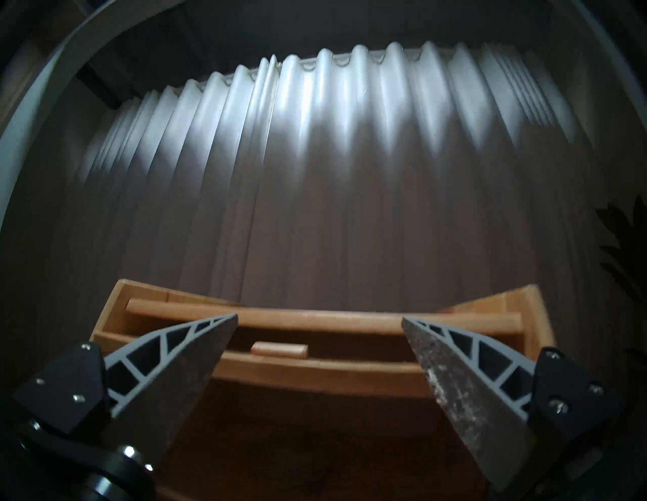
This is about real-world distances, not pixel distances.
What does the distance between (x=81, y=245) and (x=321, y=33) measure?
2.62 meters

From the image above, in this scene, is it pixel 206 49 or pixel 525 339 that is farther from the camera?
pixel 206 49

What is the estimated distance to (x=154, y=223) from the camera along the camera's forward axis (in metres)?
1.29

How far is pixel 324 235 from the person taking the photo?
1.11m

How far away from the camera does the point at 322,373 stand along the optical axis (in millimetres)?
155

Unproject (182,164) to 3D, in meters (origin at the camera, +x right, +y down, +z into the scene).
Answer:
(-0.826, -0.503, 1.398)

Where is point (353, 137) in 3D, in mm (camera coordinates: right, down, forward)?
(180, -588, 1268)

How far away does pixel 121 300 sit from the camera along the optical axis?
0.23 m

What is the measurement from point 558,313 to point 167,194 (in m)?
1.97

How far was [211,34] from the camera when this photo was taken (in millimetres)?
2081

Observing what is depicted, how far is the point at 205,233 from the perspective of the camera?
3.906 ft

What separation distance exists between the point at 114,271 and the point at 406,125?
1.77m

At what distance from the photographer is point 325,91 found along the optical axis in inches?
55.14

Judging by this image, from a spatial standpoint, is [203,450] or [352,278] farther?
[352,278]

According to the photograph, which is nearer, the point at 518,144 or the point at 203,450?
the point at 203,450

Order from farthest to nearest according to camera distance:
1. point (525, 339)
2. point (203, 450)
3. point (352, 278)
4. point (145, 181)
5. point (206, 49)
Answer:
point (206, 49) → point (145, 181) → point (352, 278) → point (203, 450) → point (525, 339)

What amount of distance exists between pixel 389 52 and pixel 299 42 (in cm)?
121.0

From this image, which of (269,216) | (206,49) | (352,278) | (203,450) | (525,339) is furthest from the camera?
(206,49)

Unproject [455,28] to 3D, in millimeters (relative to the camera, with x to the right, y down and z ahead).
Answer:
(1165, -1897, 1701)

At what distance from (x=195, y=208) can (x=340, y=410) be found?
47.67 inches

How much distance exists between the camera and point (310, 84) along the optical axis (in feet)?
4.89

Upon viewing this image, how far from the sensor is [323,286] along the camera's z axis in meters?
1.03

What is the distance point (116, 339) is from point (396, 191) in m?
1.13
